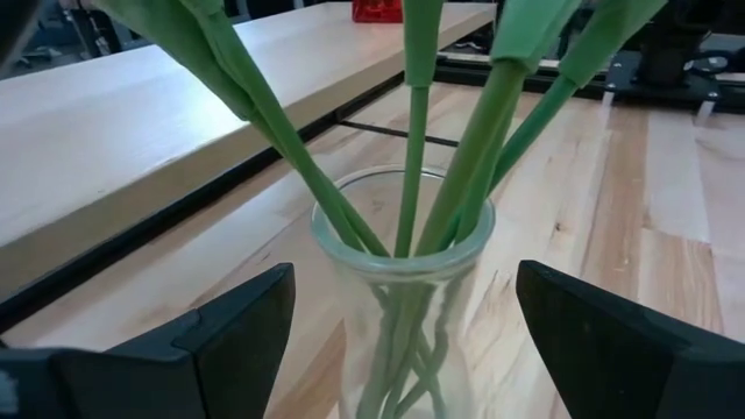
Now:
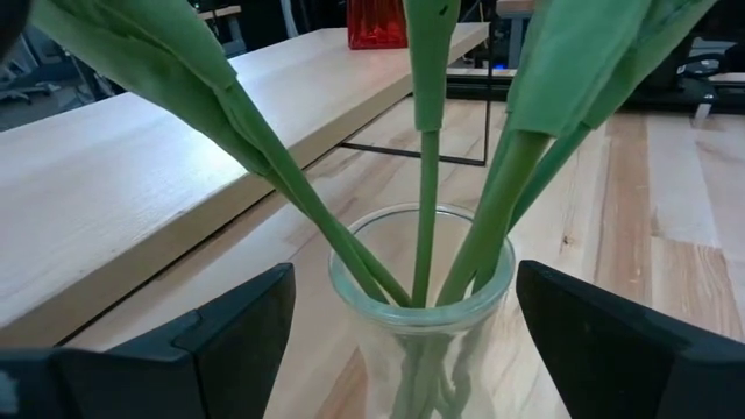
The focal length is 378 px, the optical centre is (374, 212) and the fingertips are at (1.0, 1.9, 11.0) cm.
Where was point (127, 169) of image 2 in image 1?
[123, 119]
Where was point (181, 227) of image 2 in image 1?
[170, 176]
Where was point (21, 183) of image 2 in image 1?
[16, 126]
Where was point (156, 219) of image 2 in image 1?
[146, 165]
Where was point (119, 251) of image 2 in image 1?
[106, 192]
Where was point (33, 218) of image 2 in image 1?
[26, 158]
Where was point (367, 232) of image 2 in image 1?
[352, 189]
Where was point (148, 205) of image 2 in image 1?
[140, 152]
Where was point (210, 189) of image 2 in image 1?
[202, 140]
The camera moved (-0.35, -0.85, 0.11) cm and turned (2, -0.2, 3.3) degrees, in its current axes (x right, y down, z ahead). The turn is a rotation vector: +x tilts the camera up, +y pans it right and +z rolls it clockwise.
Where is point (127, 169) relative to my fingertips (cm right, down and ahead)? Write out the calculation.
In image 1: (123, 119)
Lens distortion: small
Without the rotation = (123, 119) rotated by (-2, 0.2, -3.3) degrees = (122, 147)
Disparity in y = 147 - 169 = -22 px
Pixels from centre = 147 - 212 = -65 px
Depth = (focal length · move down - pixels from centre · move ahead) / disparity = (378 · (-0.85) - (-65) · 0.11) / (-22) = (-321.3 - (-7.15)) / (-22) = -314.15 / (-22) = 14.3 cm
Right of the camera ≈ -9.5 cm
Down from the camera ≈ -1.7 cm
Offset = (right, down, depth) - fingertips = (-9.5, -1.7, 14.3) - (1.0, 1.9, 11.0) = (-10.5, -3.6, 3.3) cm
Would closing now pinch that exact spot? no
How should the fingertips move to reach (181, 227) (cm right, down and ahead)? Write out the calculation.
In image 1: (170, 176)
Lens distortion: small
Without the rotation = (170, 176) rotated by (-2, 0.2, -3.3) degrees = (171, 201)
Disparity in y = 201 - 227 = -26 px
Pixels from centre = 201 - 212 = -11 px
Depth = (focal length · move down - pixels from centre · move ahead) / disparity = (378 · (-0.85) - (-11) · 0.11) / (-26) = (-321.3 - (-1.21)) / (-26) = -320.09 / (-26) = 12.3 cm
Right of the camera = (x - centre x) · depth / focal length = (181 - 374) · 12.3 / 378 = -6.3 cm
Down from the camera = (y - centre y) · depth / focal length = (227 - 212) · 12.3 / 378 = 0.5 cm
Offset = (right, down, depth) - fingertips = (-6.3, 0.5, 12.3) - (1.0, 1.9, 11.0) = (-7.3, -1.4, 1.3) cm
Would closing now pinch that exact spot? no
